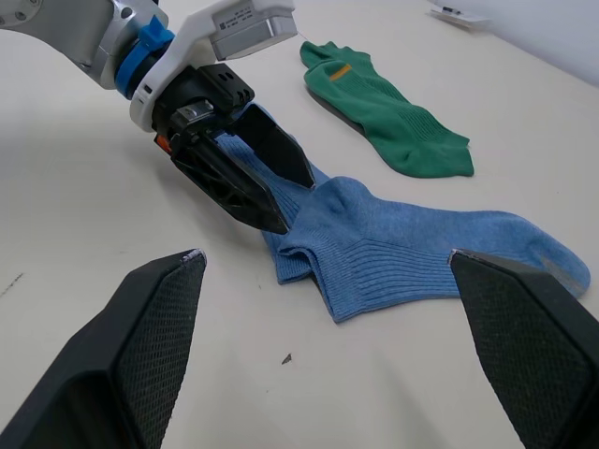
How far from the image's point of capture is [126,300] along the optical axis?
0.226 feet

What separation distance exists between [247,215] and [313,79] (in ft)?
0.819

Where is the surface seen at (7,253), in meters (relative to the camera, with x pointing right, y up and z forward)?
(-0.172, -0.017, 0.212)

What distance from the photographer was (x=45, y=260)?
21.2 centimetres

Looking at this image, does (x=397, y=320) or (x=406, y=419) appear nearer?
(x=406, y=419)

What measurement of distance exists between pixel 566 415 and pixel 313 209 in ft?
0.670

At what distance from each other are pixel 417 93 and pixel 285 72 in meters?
0.164

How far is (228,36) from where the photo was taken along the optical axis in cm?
19.7

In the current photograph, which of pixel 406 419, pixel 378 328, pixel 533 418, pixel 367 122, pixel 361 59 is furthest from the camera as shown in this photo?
pixel 361 59

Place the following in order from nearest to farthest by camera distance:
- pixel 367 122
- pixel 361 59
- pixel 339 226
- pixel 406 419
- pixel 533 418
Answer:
pixel 533 418, pixel 406 419, pixel 339 226, pixel 367 122, pixel 361 59

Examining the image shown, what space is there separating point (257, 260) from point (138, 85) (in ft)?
0.412

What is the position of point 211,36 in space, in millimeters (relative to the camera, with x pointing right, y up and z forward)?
(-48, 103, 197)

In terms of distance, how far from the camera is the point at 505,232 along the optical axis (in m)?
0.271

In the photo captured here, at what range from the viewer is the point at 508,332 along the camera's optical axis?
77mm

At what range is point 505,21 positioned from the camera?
0.680m

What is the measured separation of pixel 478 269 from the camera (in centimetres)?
8.8

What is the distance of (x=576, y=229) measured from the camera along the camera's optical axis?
0.992ft

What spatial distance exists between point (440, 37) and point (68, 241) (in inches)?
25.60

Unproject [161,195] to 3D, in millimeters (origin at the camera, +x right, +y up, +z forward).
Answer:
(-98, 21, 258)

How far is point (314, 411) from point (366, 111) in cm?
28.4

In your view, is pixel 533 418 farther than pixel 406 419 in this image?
No

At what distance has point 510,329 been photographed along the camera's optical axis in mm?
76

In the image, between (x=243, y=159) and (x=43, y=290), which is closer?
(x=43, y=290)
